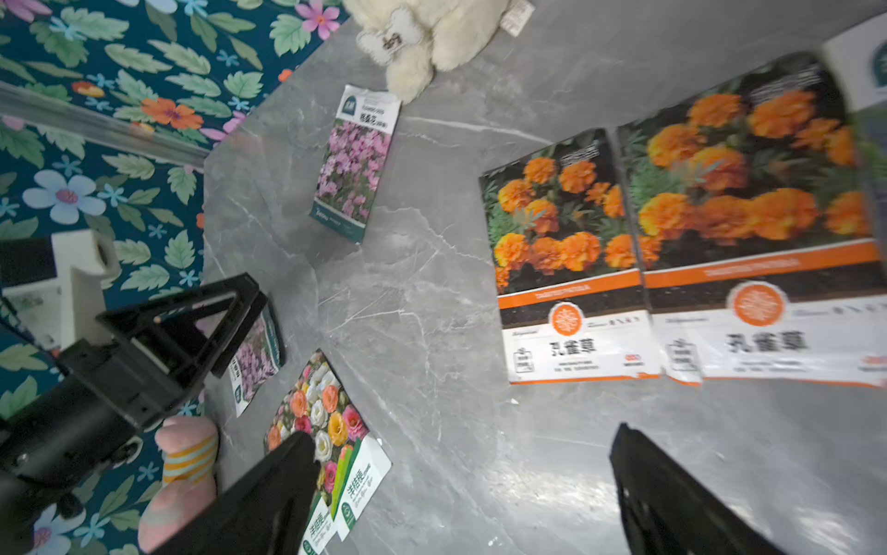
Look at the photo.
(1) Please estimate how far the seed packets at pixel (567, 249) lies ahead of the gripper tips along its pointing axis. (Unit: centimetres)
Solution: Still 16.6 cm.
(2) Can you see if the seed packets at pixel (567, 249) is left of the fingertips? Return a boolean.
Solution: false
